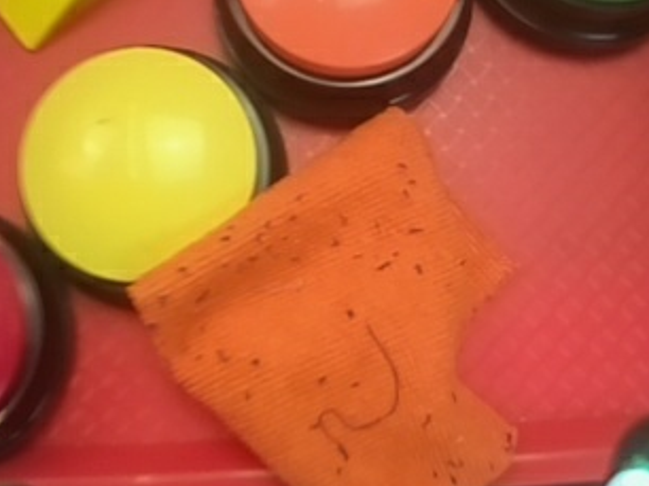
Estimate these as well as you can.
Report the depth value at pixel (x=357, y=172). Answer in a sentence. -> The depth at pixel (x=357, y=172) is 20.5 centimeters.
Quick one: how much further out is pixel (x=13, y=143) than pixel (x=308, y=306)? Answer in a sentence. -> The offset in depth of pixel (x=13, y=143) relative to pixel (x=308, y=306) is 3.5 centimeters.
From this vantage point, how far off is pixel (x=471, y=395)? Answer in a sentence. -> The camera sees pixel (x=471, y=395) at a depth of 21.5 centimeters.
